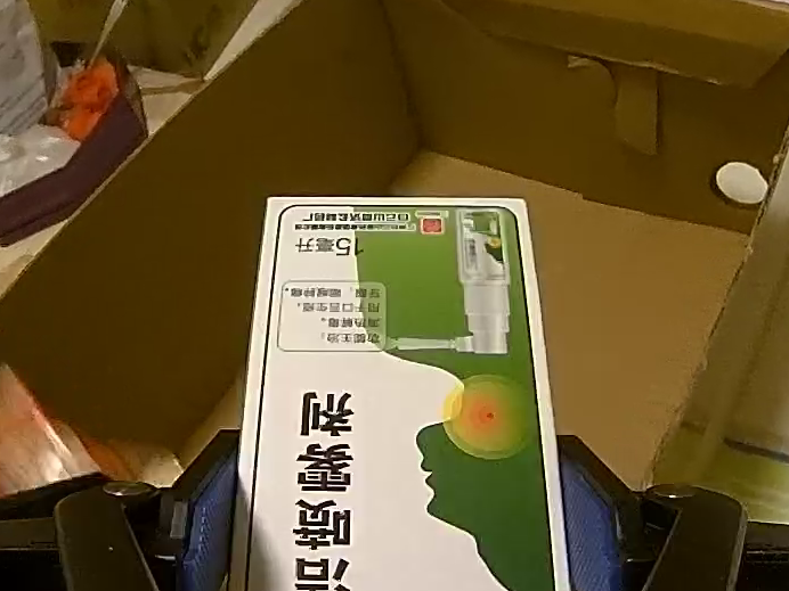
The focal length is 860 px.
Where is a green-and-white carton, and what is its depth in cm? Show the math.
Position in the image: (397, 511)
Edge pixels: (242, 434), (555, 452)
Size in the image = sqrt((555 - 242)^2 + (452 - 434)^2) = 314 px
Real size: about 4.6 cm
Distance from the camera = focal length * real size / size in the image = 860 * 4.6 / 314 = 12.6 cm
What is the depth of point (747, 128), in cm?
33.3
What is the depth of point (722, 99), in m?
0.331
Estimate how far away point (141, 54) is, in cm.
114.6
